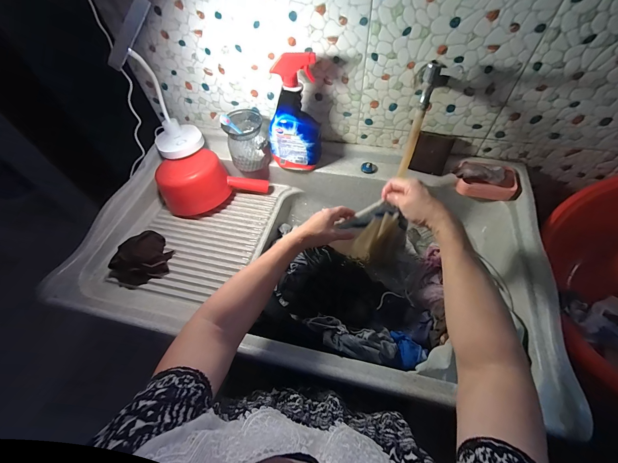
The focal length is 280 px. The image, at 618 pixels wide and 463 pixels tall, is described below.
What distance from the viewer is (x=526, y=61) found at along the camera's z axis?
0.524 metres

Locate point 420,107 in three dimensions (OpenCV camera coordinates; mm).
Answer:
(219, -243, 551)

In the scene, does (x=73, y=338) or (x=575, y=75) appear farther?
(x=73, y=338)

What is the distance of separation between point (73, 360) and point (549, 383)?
1.135m

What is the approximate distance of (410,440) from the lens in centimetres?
33.3

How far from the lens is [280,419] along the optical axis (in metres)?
0.328

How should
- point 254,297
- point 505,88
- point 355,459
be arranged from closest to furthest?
point 355,459, point 254,297, point 505,88

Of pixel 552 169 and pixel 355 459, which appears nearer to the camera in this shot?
pixel 355 459

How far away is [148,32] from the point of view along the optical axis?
63.0 centimetres

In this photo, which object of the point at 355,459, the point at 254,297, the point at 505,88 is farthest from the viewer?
the point at 505,88

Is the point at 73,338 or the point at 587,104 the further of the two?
the point at 73,338

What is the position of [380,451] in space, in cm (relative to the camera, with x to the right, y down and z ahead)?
(7.6, 23.1, 29.6)

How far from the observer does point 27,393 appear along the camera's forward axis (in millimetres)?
739

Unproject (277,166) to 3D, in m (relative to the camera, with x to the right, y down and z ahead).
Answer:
(-0.088, -0.181, 0.779)

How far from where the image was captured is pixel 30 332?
688mm

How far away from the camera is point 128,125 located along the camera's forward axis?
64.2cm

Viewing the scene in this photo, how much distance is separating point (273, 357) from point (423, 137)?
60.0 centimetres

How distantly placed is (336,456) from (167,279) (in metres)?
0.515

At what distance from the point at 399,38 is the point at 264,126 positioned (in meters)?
0.385

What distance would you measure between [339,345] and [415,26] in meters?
0.596

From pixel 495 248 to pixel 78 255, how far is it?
3.168 feet

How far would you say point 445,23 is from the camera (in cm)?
50.5

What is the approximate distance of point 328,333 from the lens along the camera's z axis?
511 millimetres
